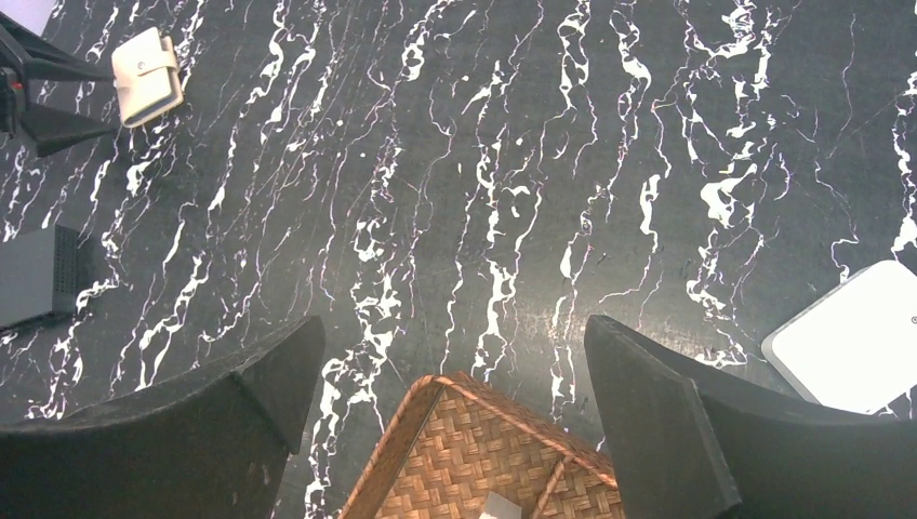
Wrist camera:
What's the approach distance from the fingertips to the woven basket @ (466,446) (mm)? -> Looks like 47 mm.
I need to center on the woven basket. Shift left or right? -> It's right for the woven basket.
